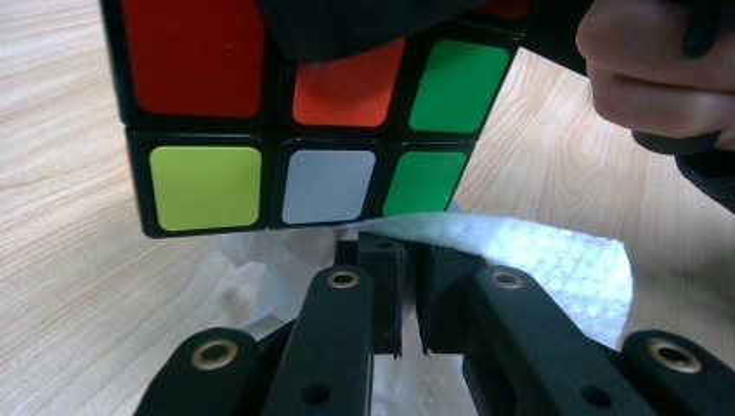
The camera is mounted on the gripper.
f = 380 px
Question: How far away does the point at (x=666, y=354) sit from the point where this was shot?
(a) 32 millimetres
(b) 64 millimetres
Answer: (b)

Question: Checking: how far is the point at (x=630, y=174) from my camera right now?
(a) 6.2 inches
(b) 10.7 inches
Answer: (b)

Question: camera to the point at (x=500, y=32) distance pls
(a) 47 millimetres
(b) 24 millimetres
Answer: (a)

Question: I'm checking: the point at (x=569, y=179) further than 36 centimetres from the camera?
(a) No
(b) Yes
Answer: (a)

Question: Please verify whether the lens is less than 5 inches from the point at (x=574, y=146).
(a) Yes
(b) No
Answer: (b)

